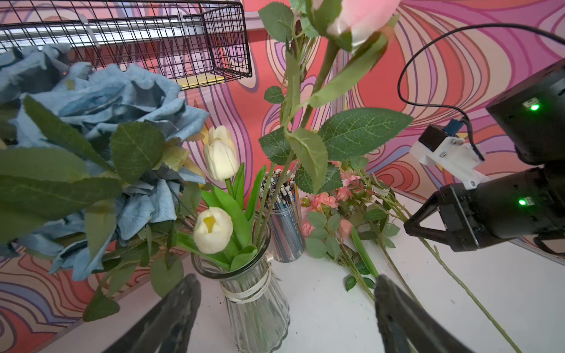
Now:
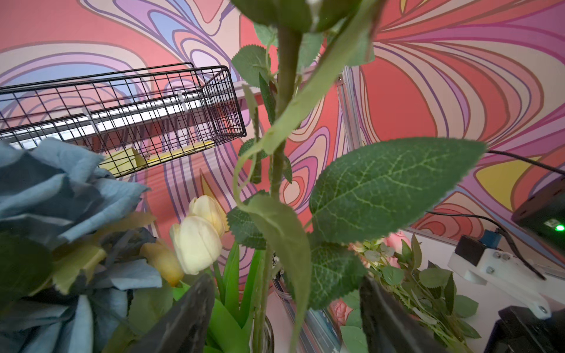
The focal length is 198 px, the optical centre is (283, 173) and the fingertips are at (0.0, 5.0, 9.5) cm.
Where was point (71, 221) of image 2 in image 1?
[178, 128]
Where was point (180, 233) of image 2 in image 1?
[213, 150]
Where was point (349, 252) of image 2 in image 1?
[335, 167]
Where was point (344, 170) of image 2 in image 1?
[341, 121]
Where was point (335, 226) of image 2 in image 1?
[332, 152]
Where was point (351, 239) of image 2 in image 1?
[340, 158]
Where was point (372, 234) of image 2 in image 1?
[351, 156]
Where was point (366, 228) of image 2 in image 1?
[348, 153]
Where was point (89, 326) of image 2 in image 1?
[171, 198]
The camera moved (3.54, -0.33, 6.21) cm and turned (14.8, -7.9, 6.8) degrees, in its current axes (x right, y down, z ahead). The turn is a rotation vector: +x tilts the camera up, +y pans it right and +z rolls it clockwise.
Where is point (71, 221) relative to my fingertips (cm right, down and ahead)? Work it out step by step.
In image 1: (178, 128)
Lens distortion: small
Without the rotation = (178, 128) rotated by (-14.8, 7.9, -6.8) degrees = (211, 191)
Parallax in x = 211 - 71 = 140 px
Pixels from centre = 211 - 283 = -72 px
Depth = (focal length * move right - pixels from centre * move ahead) / parallax = (198 * 3.54 - (-72) * 6.21) / 140 = (700.92 - (-447.12)) / 140 = 1148.04 / 140 = 8.2 cm
Right of the camera = (x - centre x) * depth / focal length = (71 - 283) * 8.2 / 198 = -8.8 cm
Down from the camera = (y - centre y) * depth / focal length = (221 - 173) * 8.2 / 198 = 2.0 cm
Offset = (right, down, depth) - fingertips = (-8.8, 2.0, 8.2) - (0.0, 5.0, 9.5) = (-8.8, -3.0, -1.3) cm
Between the fingers? no
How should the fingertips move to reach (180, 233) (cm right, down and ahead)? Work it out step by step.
In image 1: (213, 150)
Lens distortion: small
Without the rotation = (213, 150) rotated by (-14.8, 7.9, -6.8) degrees = (243, 208)
Parallax in x = 243 - 180 = 63 px
Pixels from centre = 243 - 283 = -40 px
Depth = (focal length * move right - pixels from centre * move ahead) / parallax = (198 * 3.54 - (-40) * 6.21) / 63 = (700.92 - (-248.4)) / 63 = 949.32 / 63 = 15.1 cm
Right of the camera: about -7.9 cm
Down from the camera: about 4.3 cm
Offset = (right, down, depth) - fingertips = (-7.9, 4.3, 15.1) - (0.0, 5.0, 9.5) = (-7.9, -0.7, 5.6) cm
Between the fingers? no
